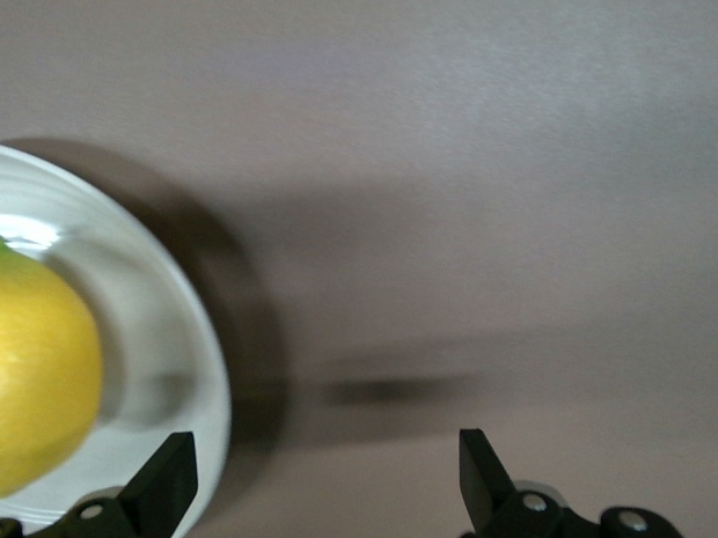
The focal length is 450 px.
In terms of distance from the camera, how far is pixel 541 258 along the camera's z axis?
18.3 centimetres

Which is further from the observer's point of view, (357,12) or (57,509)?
(57,509)

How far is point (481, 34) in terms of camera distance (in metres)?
0.164

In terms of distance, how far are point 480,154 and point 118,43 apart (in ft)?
0.476

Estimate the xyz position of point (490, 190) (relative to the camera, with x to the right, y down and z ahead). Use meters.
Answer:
(0.052, -0.031, 0.177)

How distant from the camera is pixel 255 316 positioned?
0.195m

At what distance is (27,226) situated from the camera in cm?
18.3

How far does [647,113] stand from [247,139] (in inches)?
6.03

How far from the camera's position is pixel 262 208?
0.184 m

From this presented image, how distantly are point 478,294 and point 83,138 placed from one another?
17.4 centimetres

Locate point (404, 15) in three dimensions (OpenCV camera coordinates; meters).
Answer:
(0.017, -0.093, 0.164)

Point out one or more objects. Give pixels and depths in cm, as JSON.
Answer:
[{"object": "lemon", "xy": [31, 381], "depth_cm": 14.5}]

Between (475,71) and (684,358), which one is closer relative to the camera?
(475,71)

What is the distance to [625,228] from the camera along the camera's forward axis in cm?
17.8

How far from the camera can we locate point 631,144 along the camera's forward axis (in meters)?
0.170

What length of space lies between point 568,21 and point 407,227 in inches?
3.71

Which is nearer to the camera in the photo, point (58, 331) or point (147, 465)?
point (147, 465)

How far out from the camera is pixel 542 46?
0.164 meters
